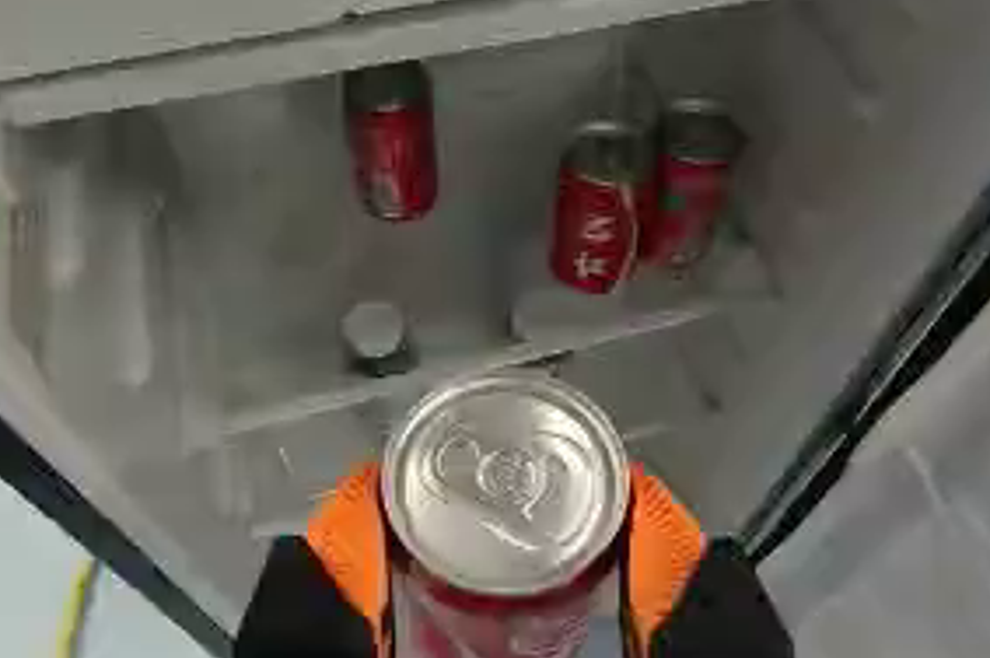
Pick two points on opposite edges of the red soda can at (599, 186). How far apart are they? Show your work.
Physical span ≈ 10.6 cm
Edge pixels: (589, 292), (606, 121)
Span in pixels = sqrt((606 - 589)^2 + (292 - 121)^2) = 172 px
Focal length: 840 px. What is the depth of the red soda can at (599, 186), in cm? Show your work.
Distance from the camera = focal length * physical span / span in pixels = 840 * 10.6 / 172 = 51.8 cm
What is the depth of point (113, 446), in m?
0.38
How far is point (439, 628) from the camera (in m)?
0.20
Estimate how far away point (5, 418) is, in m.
0.31
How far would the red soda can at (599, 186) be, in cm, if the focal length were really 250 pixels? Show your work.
Distance from the camera = focal length * physical span / span in pixels = 250 * 10.6 / 172 = 15.4 cm
